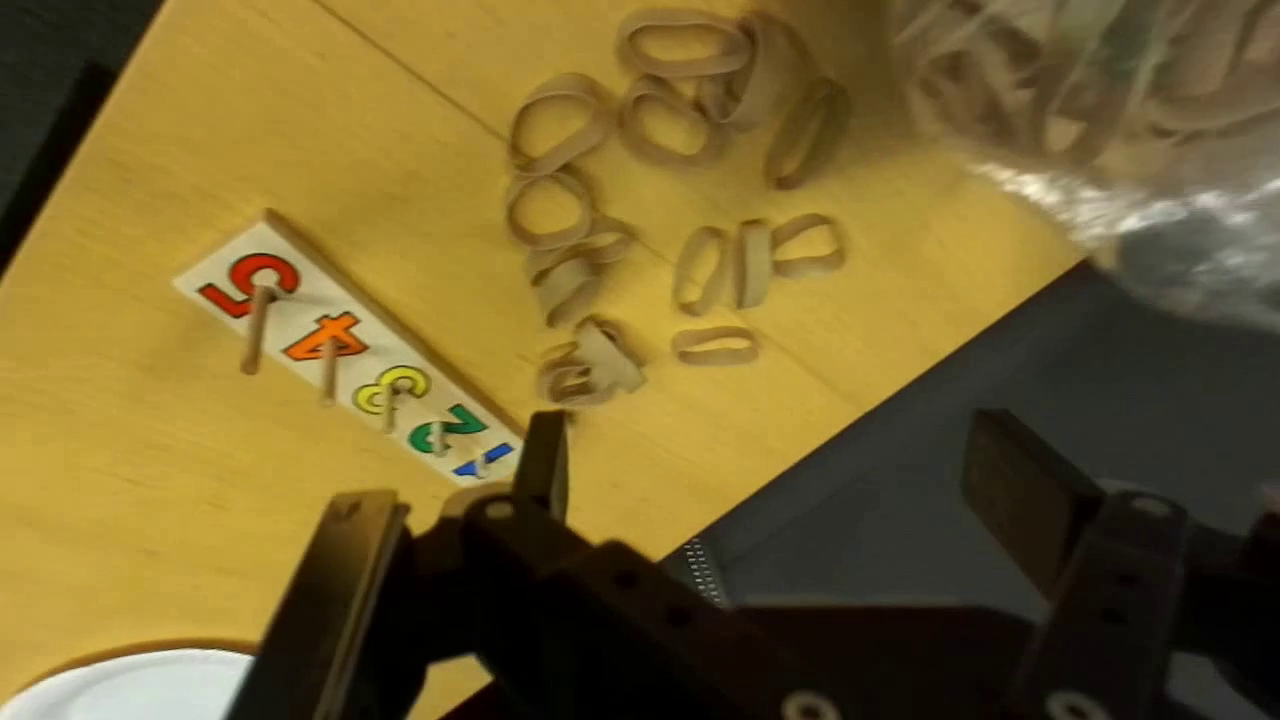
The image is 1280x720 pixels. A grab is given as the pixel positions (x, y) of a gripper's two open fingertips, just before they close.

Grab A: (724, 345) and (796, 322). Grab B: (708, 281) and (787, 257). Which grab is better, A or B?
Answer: B

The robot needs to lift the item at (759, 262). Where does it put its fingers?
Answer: [[717, 263], [779, 254]]

